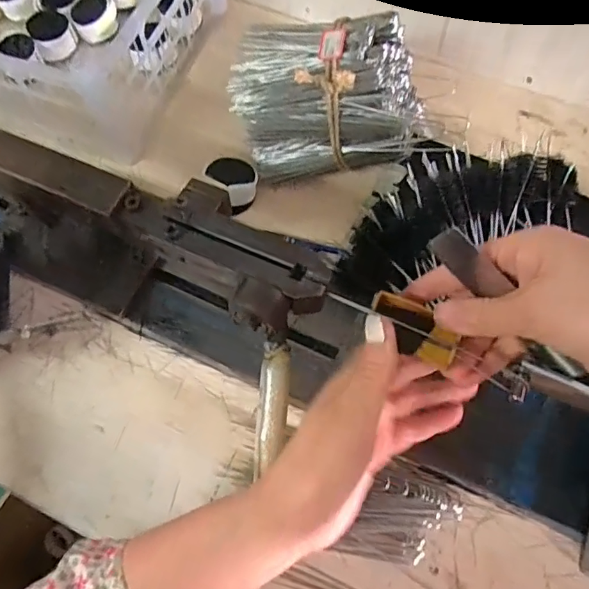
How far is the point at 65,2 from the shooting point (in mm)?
557

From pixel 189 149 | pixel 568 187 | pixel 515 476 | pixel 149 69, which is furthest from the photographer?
pixel 189 149

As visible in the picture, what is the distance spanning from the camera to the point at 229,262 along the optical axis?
11.18 inches

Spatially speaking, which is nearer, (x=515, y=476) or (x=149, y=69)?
(x=515, y=476)

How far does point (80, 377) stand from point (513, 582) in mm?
392

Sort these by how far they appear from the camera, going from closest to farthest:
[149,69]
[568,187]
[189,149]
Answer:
[568,187], [149,69], [189,149]

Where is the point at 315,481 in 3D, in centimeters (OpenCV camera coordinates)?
(1.0, 9.3, 23.7)

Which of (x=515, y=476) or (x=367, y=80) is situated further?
(x=367, y=80)

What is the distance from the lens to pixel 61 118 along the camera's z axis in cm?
49.7

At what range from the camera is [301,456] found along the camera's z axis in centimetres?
24.0

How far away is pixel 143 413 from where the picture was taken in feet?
1.36

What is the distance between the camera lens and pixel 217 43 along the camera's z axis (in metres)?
0.58

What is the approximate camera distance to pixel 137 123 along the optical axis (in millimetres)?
501

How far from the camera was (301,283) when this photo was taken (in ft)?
0.91

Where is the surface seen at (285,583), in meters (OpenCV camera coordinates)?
(-0.007, 0.219, 0.359)

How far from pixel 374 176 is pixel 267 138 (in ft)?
0.39

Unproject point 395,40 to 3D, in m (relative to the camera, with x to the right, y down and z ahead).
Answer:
(0.097, -0.245, 0.459)

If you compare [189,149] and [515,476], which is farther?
[189,149]

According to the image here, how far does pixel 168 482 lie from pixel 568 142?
52.2 centimetres

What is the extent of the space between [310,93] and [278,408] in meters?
0.30

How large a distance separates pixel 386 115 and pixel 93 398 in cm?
36.9

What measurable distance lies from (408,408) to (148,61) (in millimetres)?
424

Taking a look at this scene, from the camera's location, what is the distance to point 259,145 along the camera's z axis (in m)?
0.48
